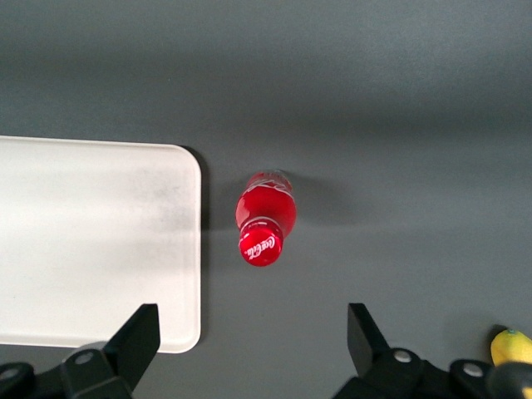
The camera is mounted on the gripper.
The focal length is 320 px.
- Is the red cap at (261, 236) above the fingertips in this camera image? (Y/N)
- Y.
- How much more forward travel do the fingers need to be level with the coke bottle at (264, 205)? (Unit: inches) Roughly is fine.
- Close to 3in.
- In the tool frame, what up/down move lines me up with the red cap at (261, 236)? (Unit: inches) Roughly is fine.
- Go 1in up.
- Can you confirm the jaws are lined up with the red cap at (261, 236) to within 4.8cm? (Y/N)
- Y
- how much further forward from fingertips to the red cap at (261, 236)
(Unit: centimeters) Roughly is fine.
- About 4cm, forward only.
